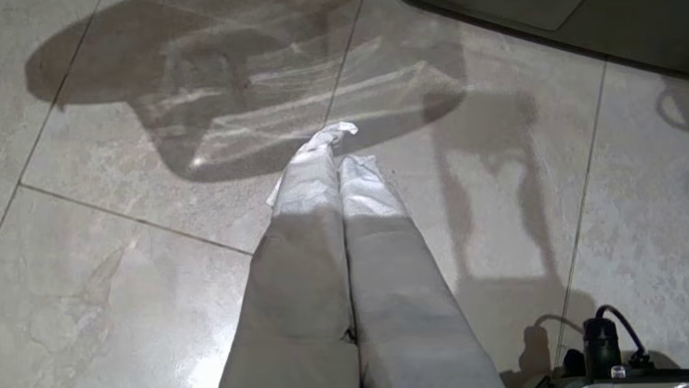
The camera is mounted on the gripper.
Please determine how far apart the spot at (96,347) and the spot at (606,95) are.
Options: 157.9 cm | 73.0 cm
73.0 cm
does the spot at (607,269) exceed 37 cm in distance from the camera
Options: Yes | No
Yes
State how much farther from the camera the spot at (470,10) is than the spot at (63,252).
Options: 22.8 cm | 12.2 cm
12.2 cm
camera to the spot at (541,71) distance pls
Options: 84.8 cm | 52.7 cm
84.8 cm
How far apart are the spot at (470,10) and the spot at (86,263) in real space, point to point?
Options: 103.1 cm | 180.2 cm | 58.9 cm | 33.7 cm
58.9 cm
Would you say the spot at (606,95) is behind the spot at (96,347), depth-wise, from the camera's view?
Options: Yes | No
Yes
